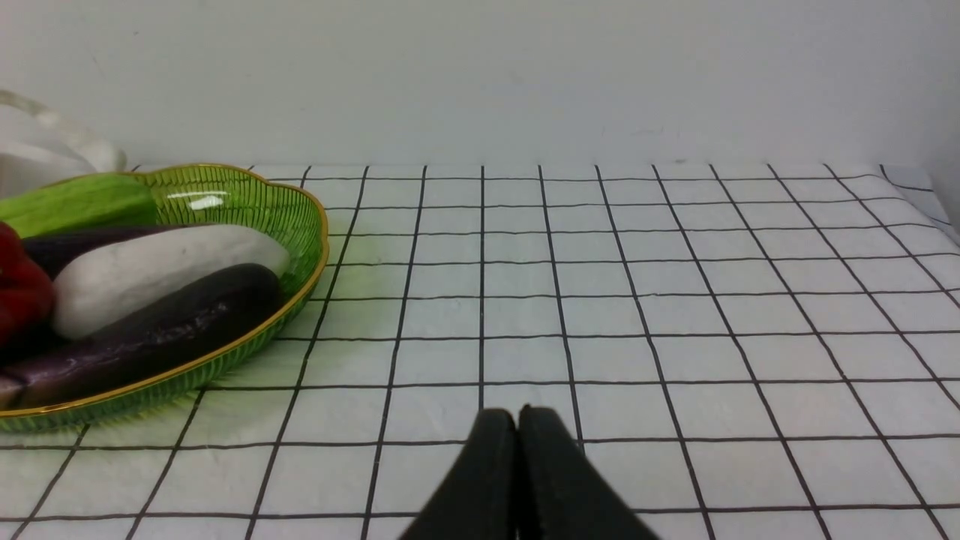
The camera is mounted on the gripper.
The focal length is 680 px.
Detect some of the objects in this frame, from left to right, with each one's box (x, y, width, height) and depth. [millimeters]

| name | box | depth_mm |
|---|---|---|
| dark purple eggplant | [0, 263, 284, 145] | 336 |
| red bell pepper | [0, 222, 54, 124] | 323 |
| white plastic object | [0, 88, 126, 111] | 458 |
| green basket | [0, 164, 328, 268] | 438 |
| green cucumber | [0, 173, 158, 65] | 424 |
| dark purple eggplant | [22, 225, 166, 54] | 377 |
| white radish | [52, 224, 238, 116] | 342 |

